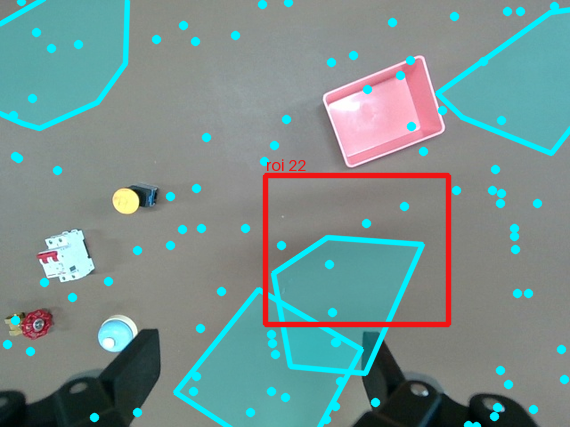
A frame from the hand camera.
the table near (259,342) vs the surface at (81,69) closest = surface at (81,69)
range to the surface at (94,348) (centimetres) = 64.5
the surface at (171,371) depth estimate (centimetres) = 64.9
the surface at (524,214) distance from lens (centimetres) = 56.2
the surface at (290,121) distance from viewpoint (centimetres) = 54.6
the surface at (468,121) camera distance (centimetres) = 53.6
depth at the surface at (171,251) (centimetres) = 59.9
